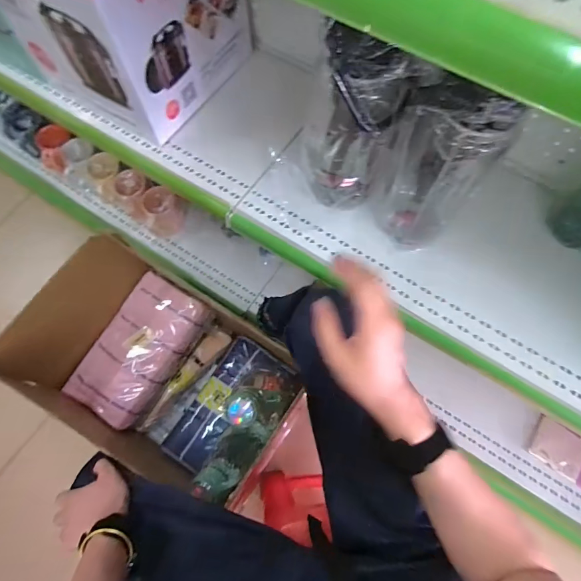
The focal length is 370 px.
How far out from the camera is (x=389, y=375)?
33.2 centimetres

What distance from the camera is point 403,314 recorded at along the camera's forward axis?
547 mm

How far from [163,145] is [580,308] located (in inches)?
29.93

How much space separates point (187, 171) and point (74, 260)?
0.914 ft

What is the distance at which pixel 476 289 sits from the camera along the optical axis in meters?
0.579

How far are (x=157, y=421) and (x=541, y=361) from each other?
88.7 cm

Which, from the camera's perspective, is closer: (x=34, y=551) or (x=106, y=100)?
(x=106, y=100)

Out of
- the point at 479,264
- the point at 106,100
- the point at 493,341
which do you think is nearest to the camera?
the point at 493,341

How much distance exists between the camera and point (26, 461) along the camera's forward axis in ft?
3.441

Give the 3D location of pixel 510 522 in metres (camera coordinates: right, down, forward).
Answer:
(0.196, 0.206, 0.313)

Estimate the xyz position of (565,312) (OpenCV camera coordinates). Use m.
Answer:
(0.437, 0.035, 0.576)

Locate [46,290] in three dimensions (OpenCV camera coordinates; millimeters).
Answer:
(-452, 1, 707)

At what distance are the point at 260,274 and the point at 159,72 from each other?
0.504 m

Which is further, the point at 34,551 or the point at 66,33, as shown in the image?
the point at 34,551

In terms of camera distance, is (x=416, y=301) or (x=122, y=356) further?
(x=122, y=356)

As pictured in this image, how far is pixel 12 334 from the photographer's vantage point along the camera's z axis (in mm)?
690

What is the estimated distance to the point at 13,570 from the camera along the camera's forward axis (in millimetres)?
945

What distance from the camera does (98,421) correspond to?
33.92 inches

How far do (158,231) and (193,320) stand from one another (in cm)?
30.4

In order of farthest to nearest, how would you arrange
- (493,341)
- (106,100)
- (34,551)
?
(34,551)
(106,100)
(493,341)

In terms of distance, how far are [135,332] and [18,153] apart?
0.752 meters

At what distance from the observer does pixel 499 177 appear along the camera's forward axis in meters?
0.600

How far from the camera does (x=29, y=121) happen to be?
3.703 ft
